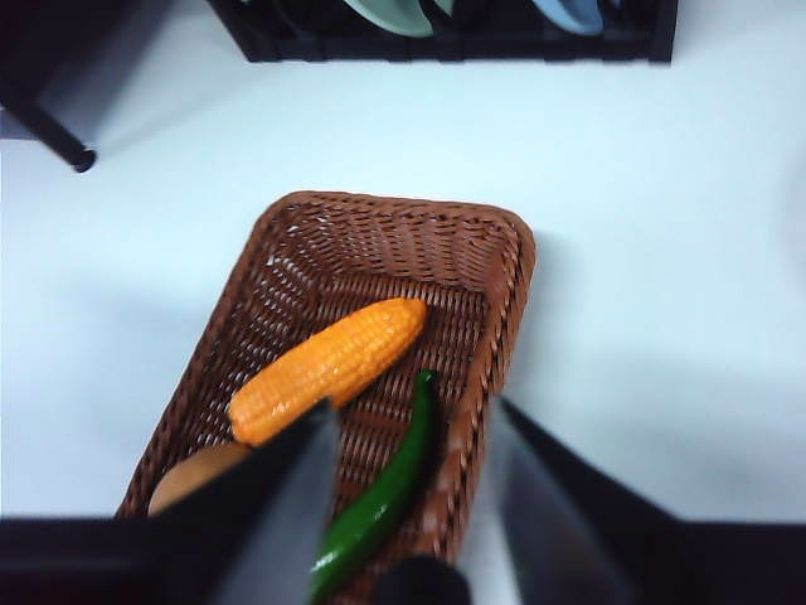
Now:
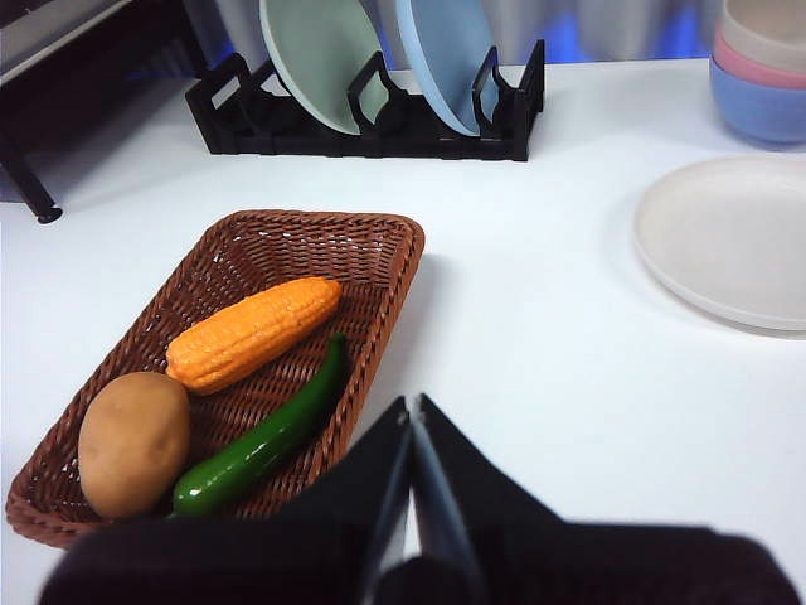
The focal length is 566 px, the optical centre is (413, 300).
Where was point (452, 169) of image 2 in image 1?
[563, 77]
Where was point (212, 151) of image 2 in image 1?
[248, 58]
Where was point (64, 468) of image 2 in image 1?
hidden
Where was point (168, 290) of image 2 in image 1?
[220, 318]
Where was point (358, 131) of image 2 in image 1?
[429, 29]
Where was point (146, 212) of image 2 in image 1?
[186, 155]
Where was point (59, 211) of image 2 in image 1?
[91, 154]
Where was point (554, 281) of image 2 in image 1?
[713, 279]
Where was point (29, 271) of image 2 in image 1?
[73, 242]
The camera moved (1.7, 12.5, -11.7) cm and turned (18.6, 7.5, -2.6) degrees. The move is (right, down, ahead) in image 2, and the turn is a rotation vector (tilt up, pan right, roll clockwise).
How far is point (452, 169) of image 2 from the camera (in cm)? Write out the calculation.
In image 1: (563, 77)
Lens distortion: small
Corrected for the turn = (563, 77) rotated by (-18.6, -7.5, 2.6) degrees = (483, 279)
Shift in y = 279 − 169 = 110 px
Pixels from centre = 279 − 300 = -21 px
Depth = (focal length × move down − pixels from centre × move ahead) / shift = (566 × 12.5 − (-21) × (-11.7)) / 110 = (7075 − 245.7) / 110 = 6829.3 / 110 = 62.1 cm
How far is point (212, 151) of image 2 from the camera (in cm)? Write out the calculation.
In image 1: (248, 58)
Lens distortion: small
Corrected for the turn = (248, 58) rotated by (-18.6, -7.5, 2.6) degrees = (188, 241)
Shift in y = 241 − 151 = 90 px
Pixels from centre = 241 − 300 = -59 px
Depth = (focal length × move down − pixels from centre × move ahead) / shift = (566 × 12.5 − (-59) × (-11.7)) / 90 = (7075 − 690.3) / 90 = 6384.7 / 90 = 70.9 cm
